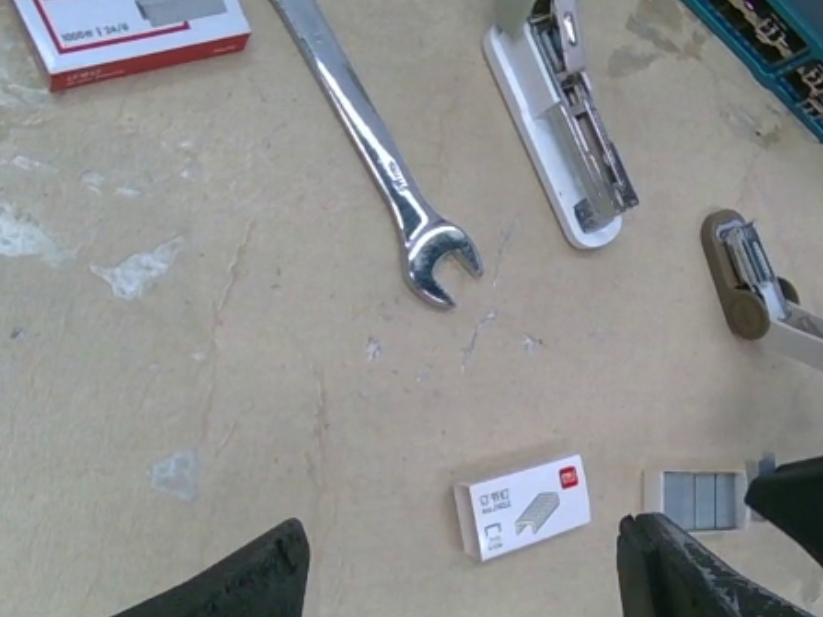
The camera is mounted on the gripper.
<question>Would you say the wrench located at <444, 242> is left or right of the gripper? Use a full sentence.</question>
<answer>In the photo, the wrench located at <444, 242> is found to the left of the gripper.</answer>
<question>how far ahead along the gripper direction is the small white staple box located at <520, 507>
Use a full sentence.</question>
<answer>Counting only the direction the gripper points, the small white staple box located at <520, 507> is ahead of the jaw tips by 4.0 inches.</answer>
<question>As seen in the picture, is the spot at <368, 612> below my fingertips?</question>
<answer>Yes.</answer>
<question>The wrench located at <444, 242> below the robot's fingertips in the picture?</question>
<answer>No.</answer>
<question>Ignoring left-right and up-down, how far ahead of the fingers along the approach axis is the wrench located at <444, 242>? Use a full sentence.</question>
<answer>The forward offset of the wrench located at <444, 242> from the gripper's fingertips along the approach axis is 7.2 inches.</answer>
